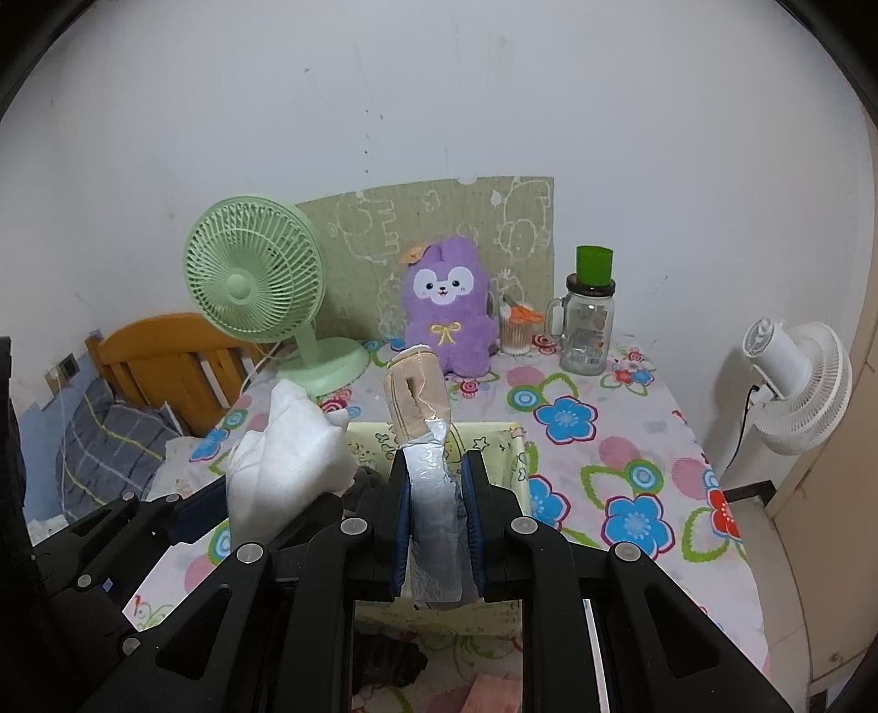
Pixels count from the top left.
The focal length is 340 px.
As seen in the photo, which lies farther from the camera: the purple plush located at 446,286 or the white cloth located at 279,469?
the purple plush

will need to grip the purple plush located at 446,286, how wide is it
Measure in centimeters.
12.0 cm

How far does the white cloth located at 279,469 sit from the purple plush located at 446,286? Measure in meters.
0.419 m

